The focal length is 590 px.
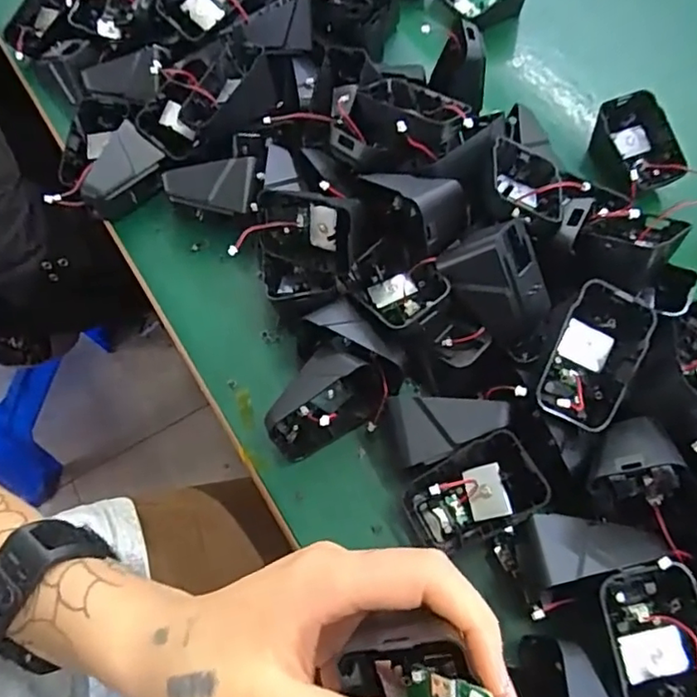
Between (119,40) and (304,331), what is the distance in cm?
32.8

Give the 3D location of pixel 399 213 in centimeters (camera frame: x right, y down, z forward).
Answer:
(3.3, -8.7, 38.6)

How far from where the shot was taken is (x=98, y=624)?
0.752ft

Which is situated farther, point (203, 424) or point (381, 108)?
point (203, 424)

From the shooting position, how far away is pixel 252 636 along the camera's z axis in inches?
7.97

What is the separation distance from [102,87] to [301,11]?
0.165m

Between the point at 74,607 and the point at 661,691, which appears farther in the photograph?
the point at 661,691

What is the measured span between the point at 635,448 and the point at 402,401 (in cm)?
11.4

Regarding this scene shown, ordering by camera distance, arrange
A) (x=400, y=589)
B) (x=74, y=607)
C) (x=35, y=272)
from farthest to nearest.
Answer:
(x=35, y=272) → (x=74, y=607) → (x=400, y=589)

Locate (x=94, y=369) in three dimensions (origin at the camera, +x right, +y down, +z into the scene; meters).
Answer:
(-0.523, 0.043, 1.197)

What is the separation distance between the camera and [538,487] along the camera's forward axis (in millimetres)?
299

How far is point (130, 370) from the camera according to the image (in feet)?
3.924

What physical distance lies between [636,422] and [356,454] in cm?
14.9

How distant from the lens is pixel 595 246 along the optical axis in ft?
1.105

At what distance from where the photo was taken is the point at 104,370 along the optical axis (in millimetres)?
1201

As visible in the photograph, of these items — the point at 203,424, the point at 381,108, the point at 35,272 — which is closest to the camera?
the point at 381,108

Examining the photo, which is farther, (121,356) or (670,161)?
(121,356)

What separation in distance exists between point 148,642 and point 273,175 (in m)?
0.301

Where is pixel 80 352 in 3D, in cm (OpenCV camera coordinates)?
(-55.7, 0.9, 120.7)

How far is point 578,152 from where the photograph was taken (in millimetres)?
474

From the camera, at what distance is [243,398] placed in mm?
370

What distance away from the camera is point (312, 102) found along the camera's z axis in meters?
0.440

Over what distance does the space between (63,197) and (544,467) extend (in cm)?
36.9
